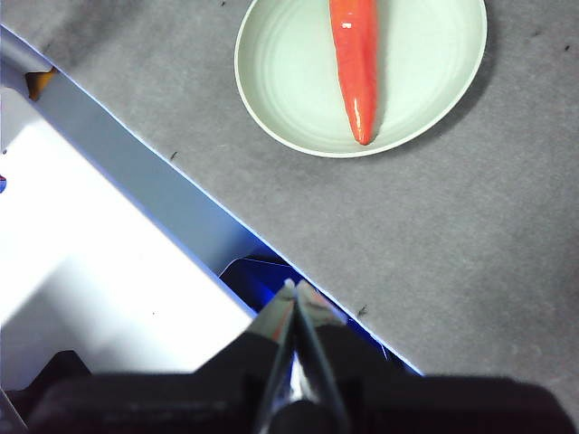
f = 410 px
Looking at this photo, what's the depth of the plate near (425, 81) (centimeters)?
32.4 cm.
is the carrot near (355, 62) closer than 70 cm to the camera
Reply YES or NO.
YES.
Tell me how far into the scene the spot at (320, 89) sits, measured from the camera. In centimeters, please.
34.9 cm.
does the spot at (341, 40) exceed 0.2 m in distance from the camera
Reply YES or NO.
YES.
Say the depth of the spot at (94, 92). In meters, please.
0.418 m.
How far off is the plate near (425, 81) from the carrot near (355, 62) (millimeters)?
60 mm.
